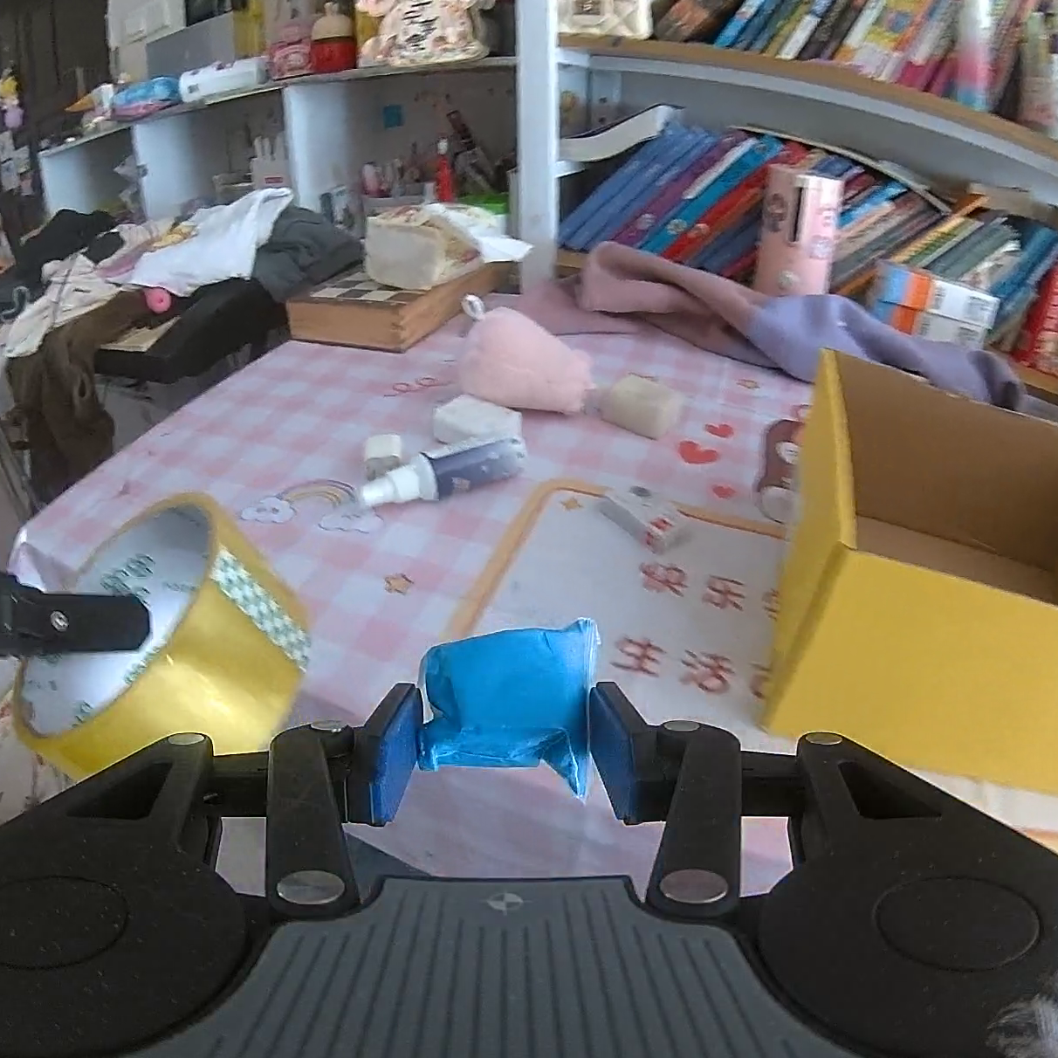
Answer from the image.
the pink plush at (515, 365) width, estimated:
6.7 centimetres.
foreground pick, the yellow cardboard box at (995, 606) vs the pink plush at (515, 365):
The yellow cardboard box.
object length the pink plush at (515, 365):
10.4 centimetres.
the blue packet at (505, 696) camera range:
13.6 centimetres.
